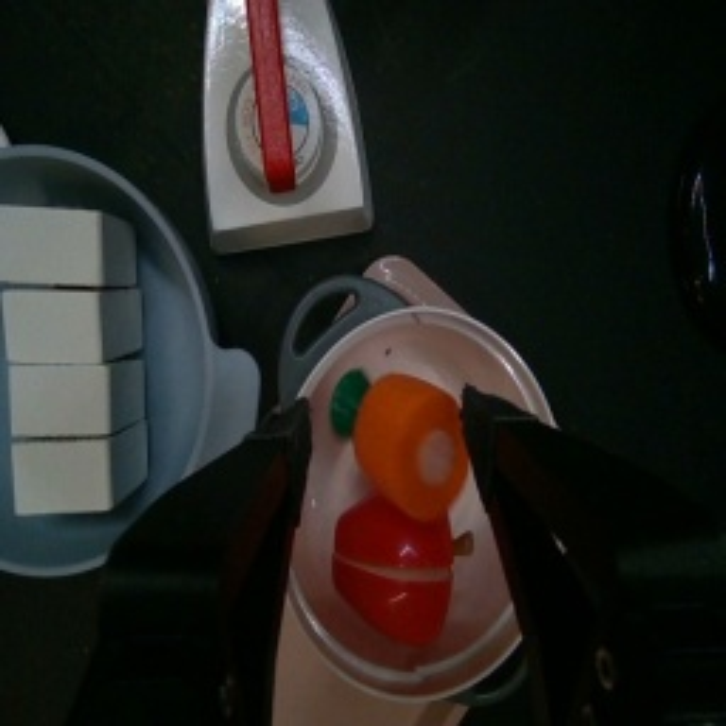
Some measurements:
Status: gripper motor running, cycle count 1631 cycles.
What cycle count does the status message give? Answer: 1631 cycles
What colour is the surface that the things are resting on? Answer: A dark, nearly black surface
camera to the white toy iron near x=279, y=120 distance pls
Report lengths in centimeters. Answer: 15.1 centimeters.
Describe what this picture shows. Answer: A dark gripper is over a pale pinkish container holding an orange toy carrot-like piece and a red toy fruit or vegetable, with a grey-blue dish of white blocks and a white object with a red handle nearby.
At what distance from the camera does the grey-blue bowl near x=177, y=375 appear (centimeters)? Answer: 22.0 centimeters.
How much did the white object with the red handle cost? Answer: Can't tell from the photo
